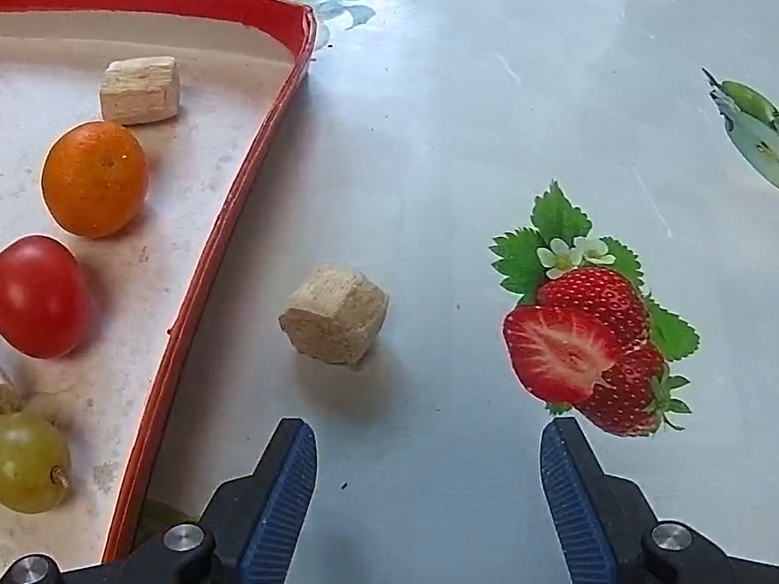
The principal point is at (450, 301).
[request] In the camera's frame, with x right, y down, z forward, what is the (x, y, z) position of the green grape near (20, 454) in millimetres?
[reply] (-96, 39, 100)
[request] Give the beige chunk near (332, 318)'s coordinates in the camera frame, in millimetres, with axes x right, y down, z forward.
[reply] (-23, 7, 135)
